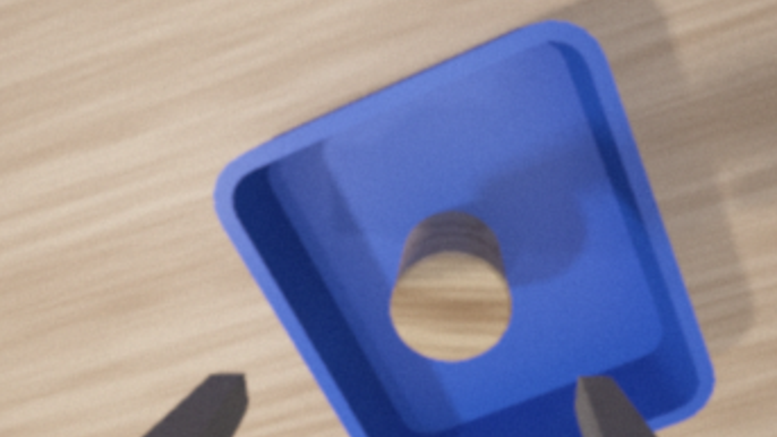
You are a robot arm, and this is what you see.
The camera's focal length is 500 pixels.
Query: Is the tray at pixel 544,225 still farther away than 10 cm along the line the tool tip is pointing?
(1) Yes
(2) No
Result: 2
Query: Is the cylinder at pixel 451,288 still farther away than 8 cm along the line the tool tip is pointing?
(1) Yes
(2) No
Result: 2
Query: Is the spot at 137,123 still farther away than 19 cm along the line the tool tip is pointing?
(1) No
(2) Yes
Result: 1
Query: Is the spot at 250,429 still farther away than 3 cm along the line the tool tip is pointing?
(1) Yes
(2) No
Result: 1
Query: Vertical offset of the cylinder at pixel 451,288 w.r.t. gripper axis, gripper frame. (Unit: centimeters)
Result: 0.3 cm up
